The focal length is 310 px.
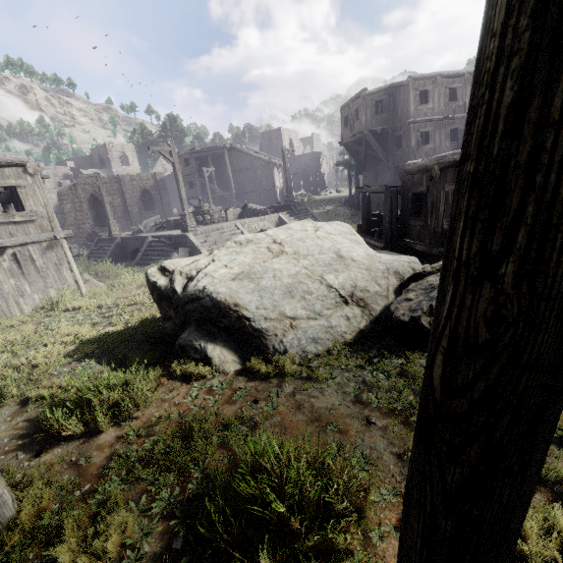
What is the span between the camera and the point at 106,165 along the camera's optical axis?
6238 cm

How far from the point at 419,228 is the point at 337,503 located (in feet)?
36.5

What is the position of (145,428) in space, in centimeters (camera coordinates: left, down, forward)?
(206, 225, 473)

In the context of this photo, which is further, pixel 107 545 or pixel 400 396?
pixel 400 396

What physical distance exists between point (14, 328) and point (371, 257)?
11230 mm

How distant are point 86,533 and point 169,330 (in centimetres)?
422

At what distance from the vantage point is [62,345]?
7.92m

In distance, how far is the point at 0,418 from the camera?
5.53m

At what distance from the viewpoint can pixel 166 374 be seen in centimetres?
620

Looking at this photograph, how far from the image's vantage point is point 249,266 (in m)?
7.31

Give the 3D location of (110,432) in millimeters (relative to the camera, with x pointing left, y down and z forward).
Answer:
(2615, 2321, 4752)

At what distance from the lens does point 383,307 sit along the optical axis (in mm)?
6872

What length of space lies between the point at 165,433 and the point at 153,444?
25 centimetres

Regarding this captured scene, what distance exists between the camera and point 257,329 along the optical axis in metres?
6.11

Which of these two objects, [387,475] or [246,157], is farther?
[246,157]

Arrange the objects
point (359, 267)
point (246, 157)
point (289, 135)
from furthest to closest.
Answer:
point (289, 135), point (246, 157), point (359, 267)

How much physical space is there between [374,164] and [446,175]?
19672mm

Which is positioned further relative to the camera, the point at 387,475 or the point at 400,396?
the point at 400,396

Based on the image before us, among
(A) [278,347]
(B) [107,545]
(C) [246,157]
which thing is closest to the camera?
(B) [107,545]

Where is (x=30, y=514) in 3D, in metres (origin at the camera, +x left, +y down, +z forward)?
(2.75, 2.56, 3.39)

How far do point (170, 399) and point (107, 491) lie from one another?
1.76m

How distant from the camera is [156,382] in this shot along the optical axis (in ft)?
19.6

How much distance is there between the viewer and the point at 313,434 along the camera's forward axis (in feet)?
13.7
